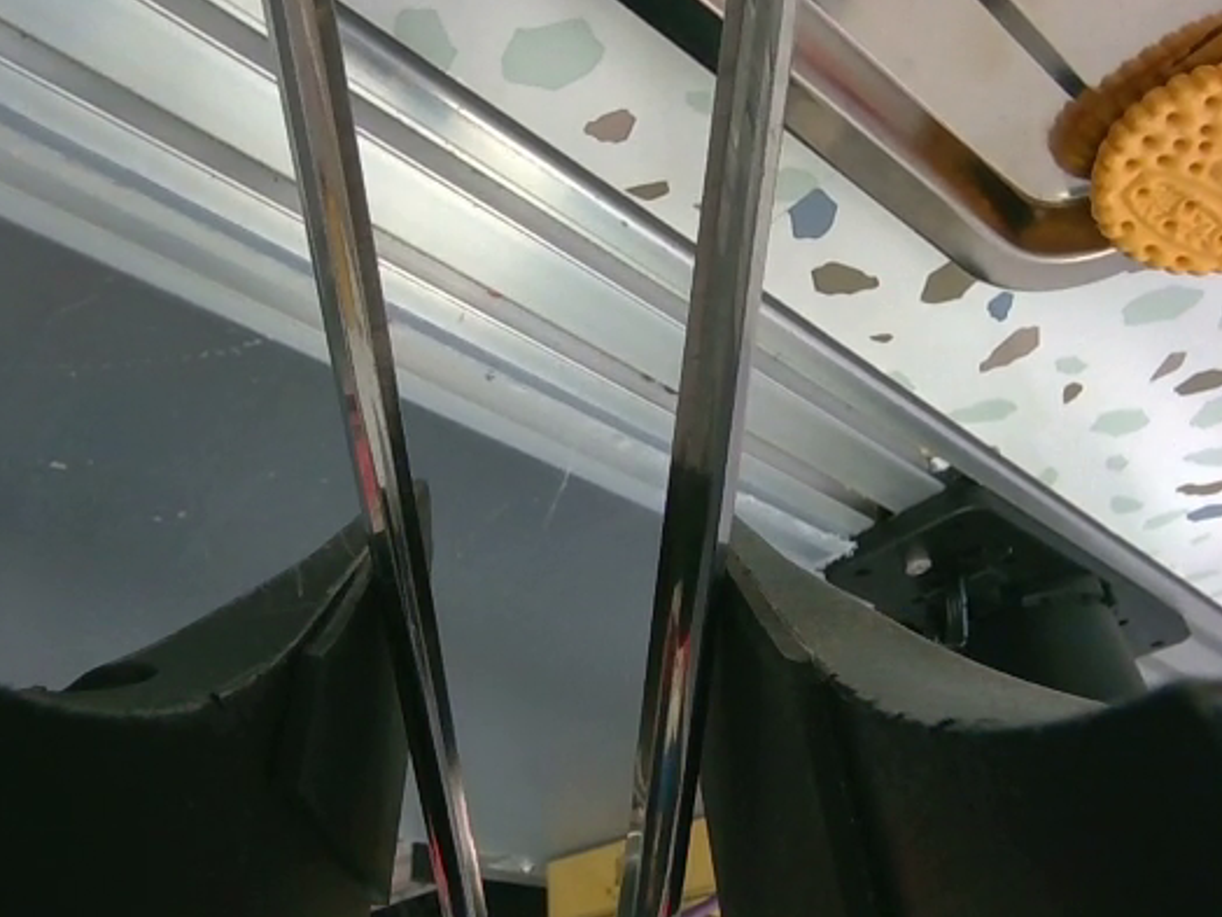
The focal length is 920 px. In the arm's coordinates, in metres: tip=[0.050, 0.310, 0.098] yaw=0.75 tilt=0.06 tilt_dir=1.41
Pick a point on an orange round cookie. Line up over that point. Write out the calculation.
Orange round cookie: pixel (1190, 166)
Going straight down, the gripper lands at: (533, 176)
Offset right in the picture: about 0.143 m
Offset up in the picture: about 0.010 m
Picture right, in the arm's axes = (cos(yaw), sin(yaw)) = (cos(0.75), sin(0.75)) = (0.732, 0.682)
Picture up, in the arm's axes = (-sin(yaw), cos(yaw)) = (-0.682, 0.732)
Move = offset right * picture right + offset up * picture up = 0.143 * (0.732, 0.682) + 0.010 * (-0.682, 0.732) = (0.098, 0.105) m
New position = tip + move = (0.050, 0.310) + (0.098, 0.105) = (0.148, 0.415) m
Distance to move = sqrt(0.098^2 + 0.105^2) = 0.144 m
Already lined up (within 0.02 m)? 0.144 >= 0.02, so no
